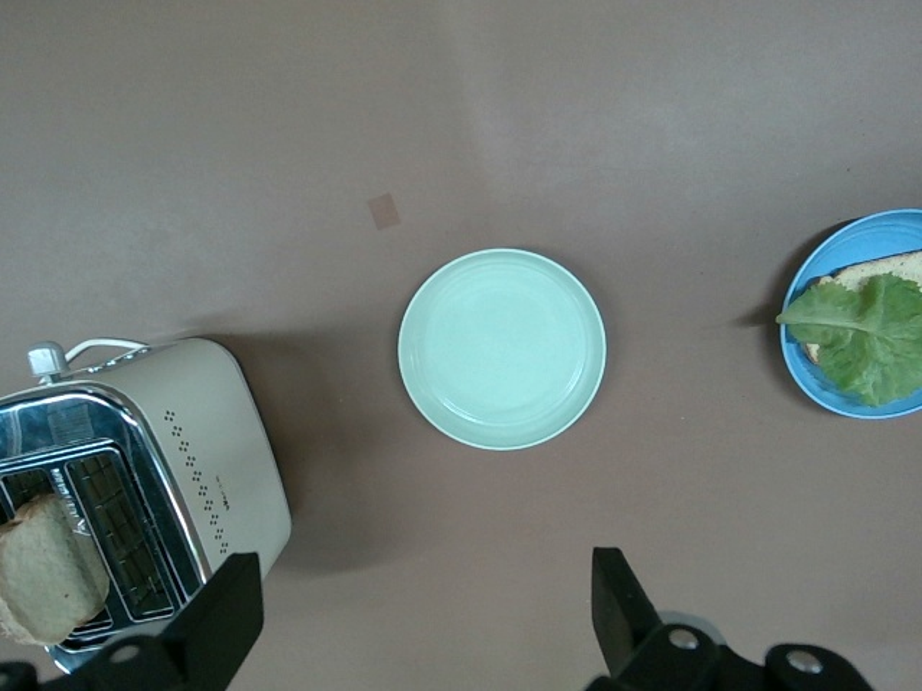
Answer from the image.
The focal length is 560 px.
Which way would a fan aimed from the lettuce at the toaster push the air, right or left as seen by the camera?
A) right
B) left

B

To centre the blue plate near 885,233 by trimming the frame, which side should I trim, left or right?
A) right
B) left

B

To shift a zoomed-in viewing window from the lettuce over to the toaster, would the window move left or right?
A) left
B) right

A

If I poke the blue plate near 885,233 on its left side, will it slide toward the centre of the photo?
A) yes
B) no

B

